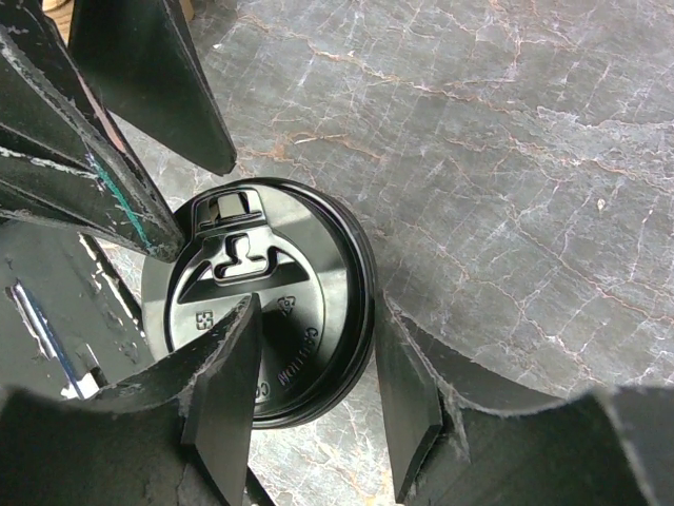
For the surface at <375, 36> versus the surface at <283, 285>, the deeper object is the surface at <375, 36>.
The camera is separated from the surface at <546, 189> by 0.231 m.
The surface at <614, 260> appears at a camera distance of 0.215 m.
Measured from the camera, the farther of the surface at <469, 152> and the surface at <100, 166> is the surface at <469, 152>.
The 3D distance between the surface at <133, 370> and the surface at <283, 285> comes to 0.188 m.
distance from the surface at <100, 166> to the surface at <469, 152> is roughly 0.186 m
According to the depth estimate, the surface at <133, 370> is 0.285 m from the camera.
